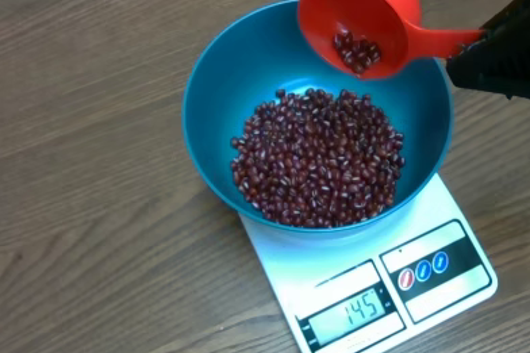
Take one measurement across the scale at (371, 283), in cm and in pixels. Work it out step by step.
True size ≈ 15.2 cm
Opposite edges: (279, 301), (459, 211)
Apparent size = √((459 - 279)² + (301 - 211)²) = 201 px
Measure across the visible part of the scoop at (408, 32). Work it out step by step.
True size ≈ 9.5 cm
Opposite edges: (303, 32), (483, 32)
Apparent size = 483 - 303 = 180 px
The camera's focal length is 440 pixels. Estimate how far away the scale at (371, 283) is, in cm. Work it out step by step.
Distance from the camera = focal length · true size / apparent size = 440 · 15.2 / 201 = 33.3 cm
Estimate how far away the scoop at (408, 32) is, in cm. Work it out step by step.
Distance from the camera = focal length · true size / apparent size = 440 · 9.5 / 180 = 23.2 cm
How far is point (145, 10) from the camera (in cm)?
43.3
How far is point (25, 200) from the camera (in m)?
0.365
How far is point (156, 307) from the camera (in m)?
0.335
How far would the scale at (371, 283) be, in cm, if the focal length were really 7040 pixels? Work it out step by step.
Distance from the camera = focal length · true size / apparent size = 7040 · 15.2 / 201 = 532.4 cm
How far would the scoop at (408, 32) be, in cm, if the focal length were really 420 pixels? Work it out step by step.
Distance from the camera = focal length · true size / apparent size = 420 · 9.5 / 180 = 22.2 cm
